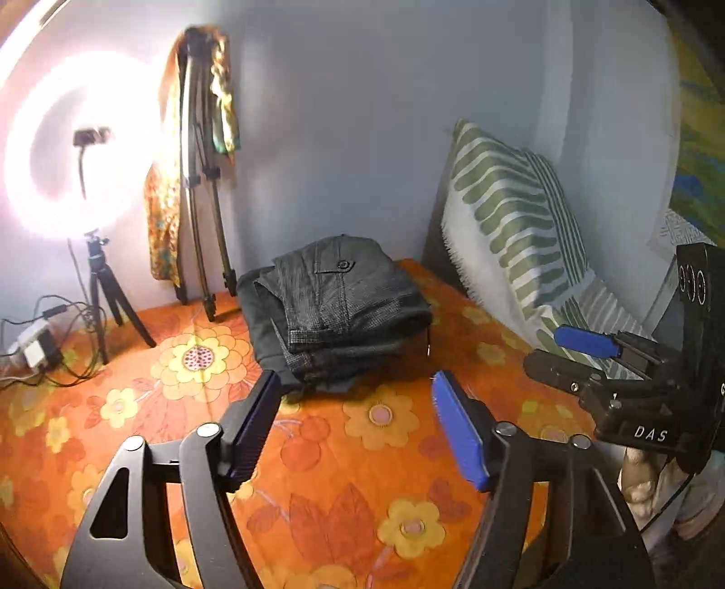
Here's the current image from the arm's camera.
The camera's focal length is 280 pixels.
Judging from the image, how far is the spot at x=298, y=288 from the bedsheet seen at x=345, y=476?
27.0 centimetres
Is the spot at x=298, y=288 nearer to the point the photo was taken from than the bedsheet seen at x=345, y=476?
no
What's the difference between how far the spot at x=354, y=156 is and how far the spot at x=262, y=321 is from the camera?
12.9 centimetres
